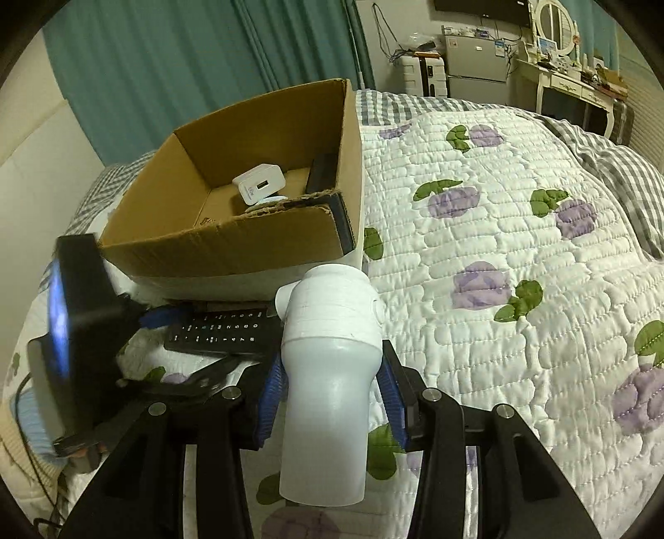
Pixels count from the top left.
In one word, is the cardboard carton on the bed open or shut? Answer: Open
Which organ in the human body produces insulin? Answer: The pancreas
Say which is nearer to the lens: the white charger at (261, 183) or the box at (248, 245). Answer: The box.
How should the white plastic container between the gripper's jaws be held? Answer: It should be held firmly but gently, so that it neither slips nor is crushed.
Compute the depth of the point at (150, 232) in camera coordinates. Answer: 21.6 centimeters.
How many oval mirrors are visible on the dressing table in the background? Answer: There is one oval mirror on the dressing table.
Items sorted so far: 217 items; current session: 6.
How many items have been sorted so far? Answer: 217 items
